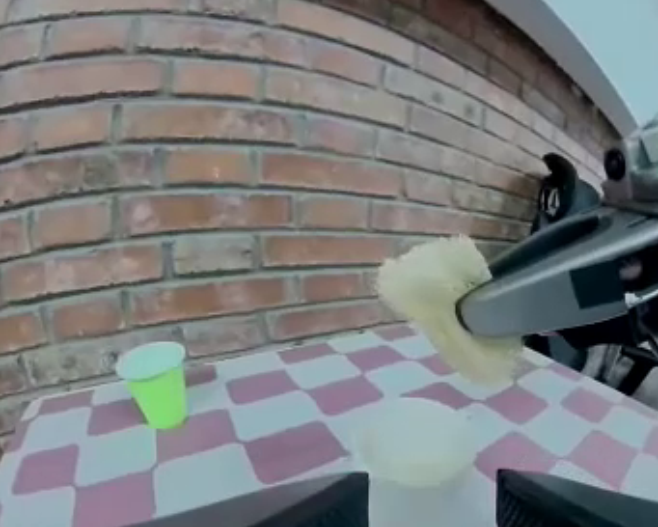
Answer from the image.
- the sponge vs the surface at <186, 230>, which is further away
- The surface at <186, 230> is the farther one.
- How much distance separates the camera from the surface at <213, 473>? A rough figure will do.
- That's 24 cm.
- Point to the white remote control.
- I don't see a white remote control.
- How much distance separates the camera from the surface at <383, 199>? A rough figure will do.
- That's 53 cm.
